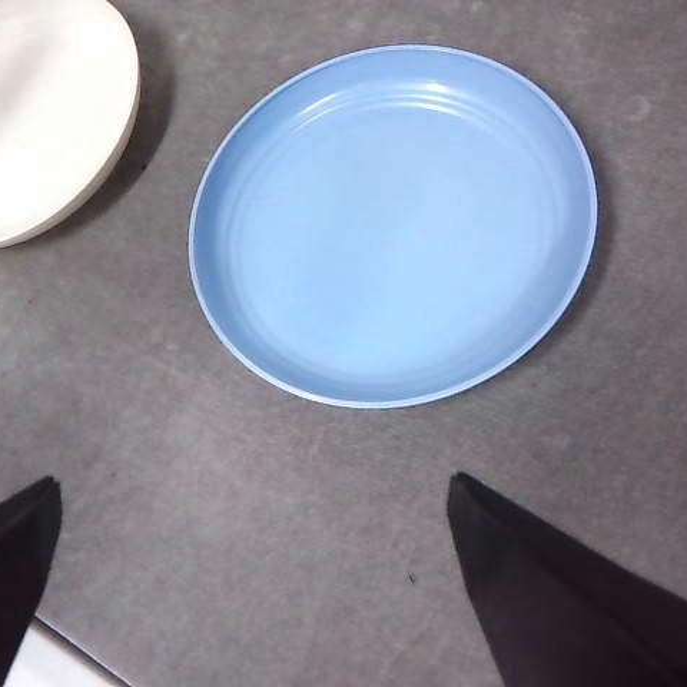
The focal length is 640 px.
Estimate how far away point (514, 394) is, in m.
0.30
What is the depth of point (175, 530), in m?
0.33
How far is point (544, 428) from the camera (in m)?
0.29
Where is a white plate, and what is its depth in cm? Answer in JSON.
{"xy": [9, 118], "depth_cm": 45.0}
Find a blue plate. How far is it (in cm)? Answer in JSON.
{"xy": [394, 222], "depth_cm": 34.5}
